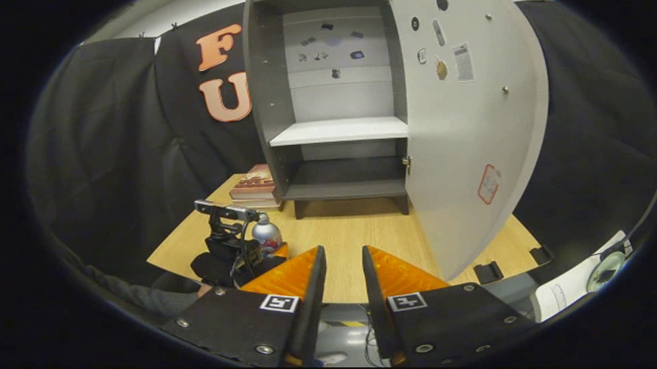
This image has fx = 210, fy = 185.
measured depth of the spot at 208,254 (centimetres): 30
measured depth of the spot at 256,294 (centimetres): 7
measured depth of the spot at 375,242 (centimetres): 53
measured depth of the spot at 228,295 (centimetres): 7
